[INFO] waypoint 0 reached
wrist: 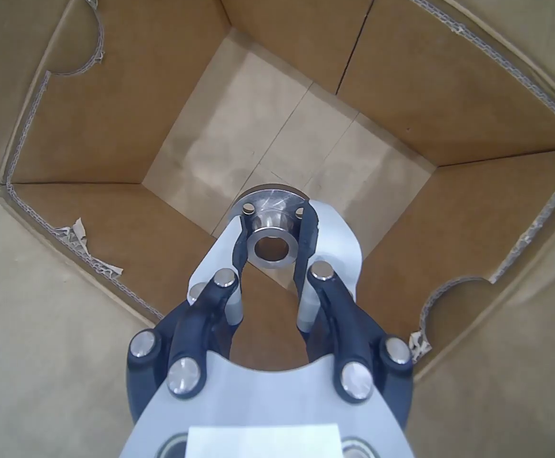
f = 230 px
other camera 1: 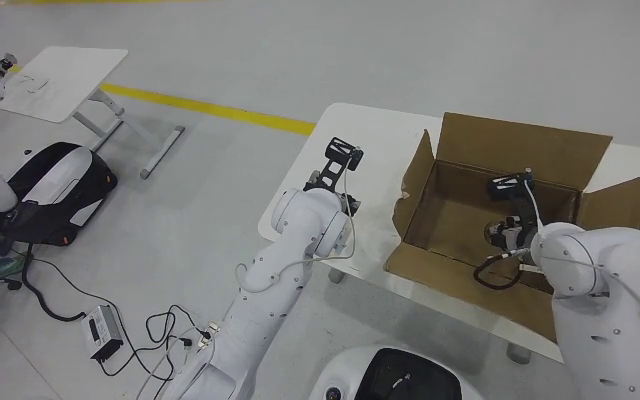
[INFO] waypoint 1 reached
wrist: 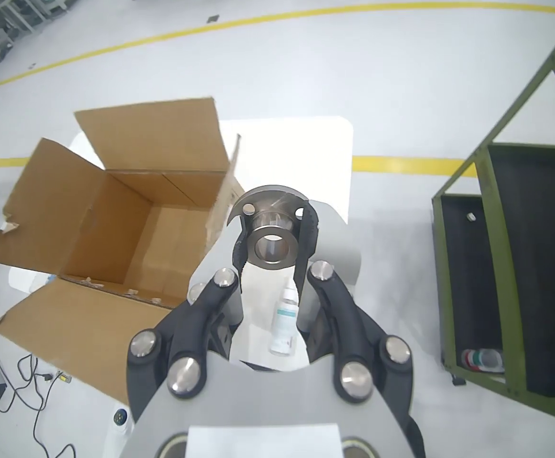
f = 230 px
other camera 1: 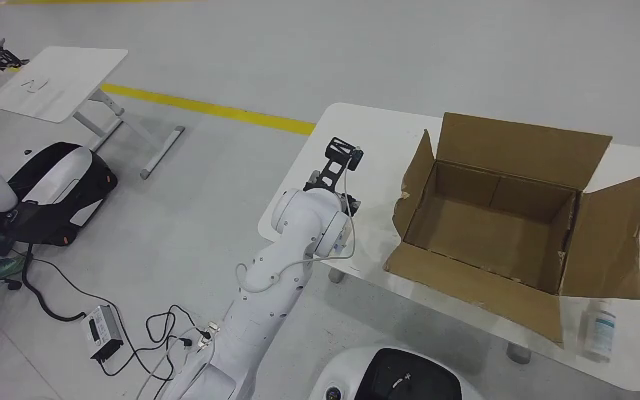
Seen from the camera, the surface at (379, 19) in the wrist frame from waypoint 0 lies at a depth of 12.2 centimetres.
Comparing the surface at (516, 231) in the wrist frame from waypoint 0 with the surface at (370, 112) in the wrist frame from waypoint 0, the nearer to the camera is the surface at (516, 231) in the wrist frame from waypoint 0.
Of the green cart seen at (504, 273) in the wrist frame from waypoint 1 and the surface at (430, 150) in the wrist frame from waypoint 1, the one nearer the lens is the green cart seen at (504, 273) in the wrist frame from waypoint 1.
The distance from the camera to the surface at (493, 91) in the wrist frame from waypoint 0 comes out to 11.8 centimetres.
